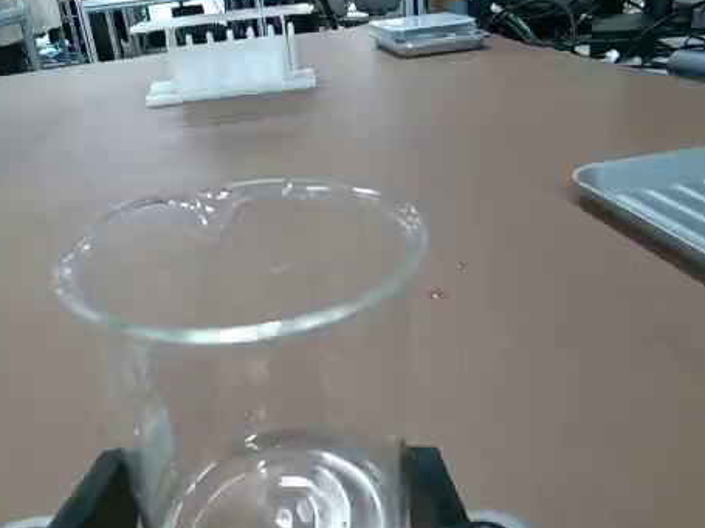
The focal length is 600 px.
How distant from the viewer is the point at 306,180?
0.45m

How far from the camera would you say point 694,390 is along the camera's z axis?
0.22 metres

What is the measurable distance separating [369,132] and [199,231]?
41.8 centimetres

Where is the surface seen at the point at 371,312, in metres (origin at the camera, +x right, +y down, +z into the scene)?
(0.005, 0.013, 0.168)

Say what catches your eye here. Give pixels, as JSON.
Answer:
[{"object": "beaker", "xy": [244, 387]}]

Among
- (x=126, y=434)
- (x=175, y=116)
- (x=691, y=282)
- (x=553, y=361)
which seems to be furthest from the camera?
(x=175, y=116)

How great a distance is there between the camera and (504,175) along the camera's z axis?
0.43 meters

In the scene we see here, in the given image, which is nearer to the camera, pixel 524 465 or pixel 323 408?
pixel 323 408

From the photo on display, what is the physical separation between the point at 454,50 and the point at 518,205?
613mm

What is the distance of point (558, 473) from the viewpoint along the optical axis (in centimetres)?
19.2

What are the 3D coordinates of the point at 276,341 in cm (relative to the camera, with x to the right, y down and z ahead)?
(-1.9, 1.9, 14.6)

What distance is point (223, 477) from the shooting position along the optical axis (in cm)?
14.8

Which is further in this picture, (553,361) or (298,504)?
(553,361)

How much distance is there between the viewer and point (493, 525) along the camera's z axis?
0.343ft

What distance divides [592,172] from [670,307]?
13.8cm

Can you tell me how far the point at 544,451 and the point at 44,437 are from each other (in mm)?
179

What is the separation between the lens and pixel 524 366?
23.9 centimetres

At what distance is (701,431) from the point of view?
0.20 metres
